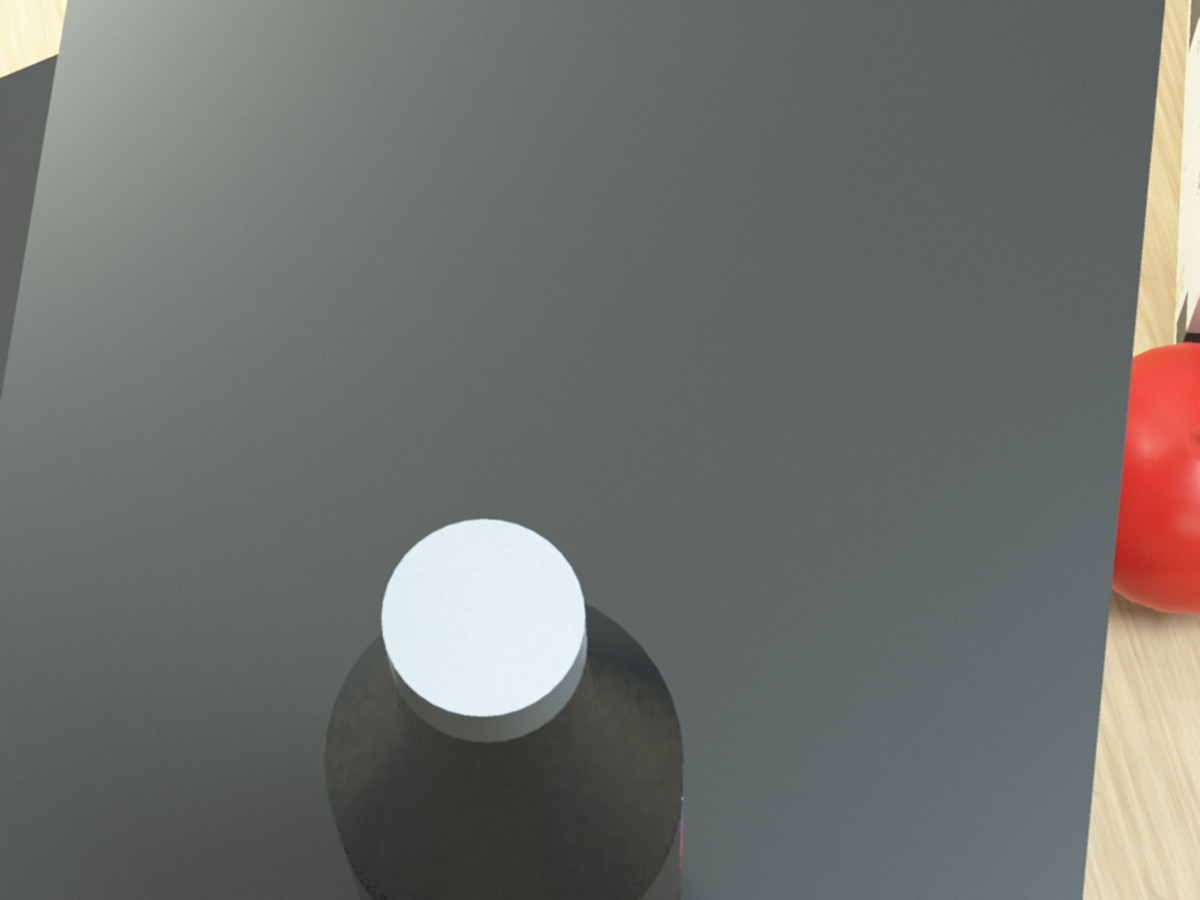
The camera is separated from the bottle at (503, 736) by 0.69 metres.
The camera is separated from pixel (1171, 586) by 1.32 metres.
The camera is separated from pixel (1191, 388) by 1.32 metres.
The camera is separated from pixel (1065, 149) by 0.94 metres.
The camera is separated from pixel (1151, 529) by 1.31 metres.
